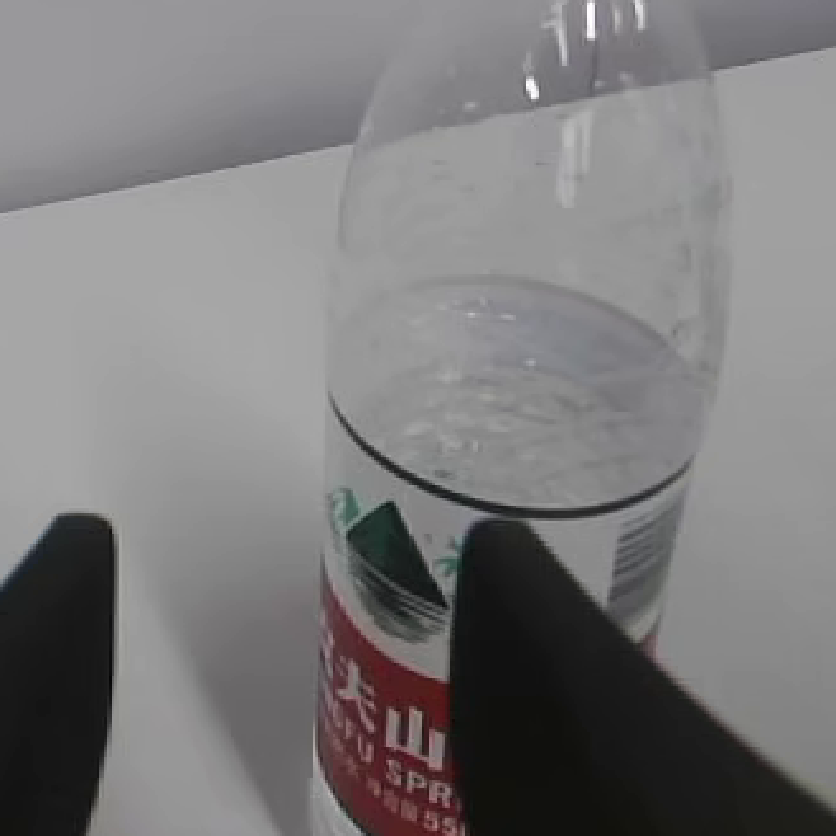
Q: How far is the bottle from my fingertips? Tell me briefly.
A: The Euclidean distance from the gripper fingertips to the bottle is 2.8 inches.
